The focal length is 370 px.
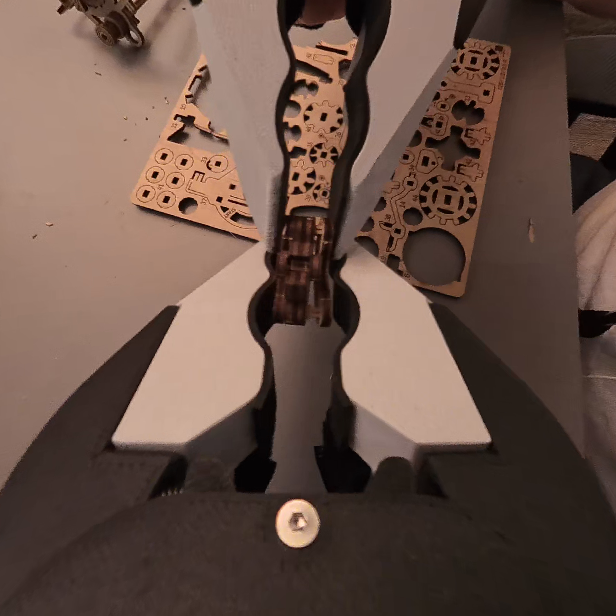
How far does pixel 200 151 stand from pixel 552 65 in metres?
0.220

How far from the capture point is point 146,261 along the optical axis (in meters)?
0.193

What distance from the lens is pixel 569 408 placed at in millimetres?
173

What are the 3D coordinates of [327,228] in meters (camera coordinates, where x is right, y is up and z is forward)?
(0.006, 0.025, 0.106)

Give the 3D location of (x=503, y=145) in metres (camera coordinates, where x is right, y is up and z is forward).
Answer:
(0.112, 0.095, 0.200)

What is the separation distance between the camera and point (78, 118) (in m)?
0.212

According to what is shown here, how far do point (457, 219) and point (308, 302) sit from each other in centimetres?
12.5

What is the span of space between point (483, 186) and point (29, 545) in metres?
0.214

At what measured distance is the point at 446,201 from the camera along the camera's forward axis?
191 mm

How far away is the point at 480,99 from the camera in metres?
0.202

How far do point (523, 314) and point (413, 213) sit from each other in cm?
7.4

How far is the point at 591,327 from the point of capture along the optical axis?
0.207 metres

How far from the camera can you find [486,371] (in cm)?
7.9

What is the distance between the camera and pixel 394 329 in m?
0.089

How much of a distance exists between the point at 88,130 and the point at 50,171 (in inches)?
1.28

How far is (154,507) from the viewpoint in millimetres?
56

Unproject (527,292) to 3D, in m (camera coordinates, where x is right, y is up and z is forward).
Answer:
(0.110, 0.010, 0.184)

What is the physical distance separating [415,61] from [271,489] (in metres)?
0.168
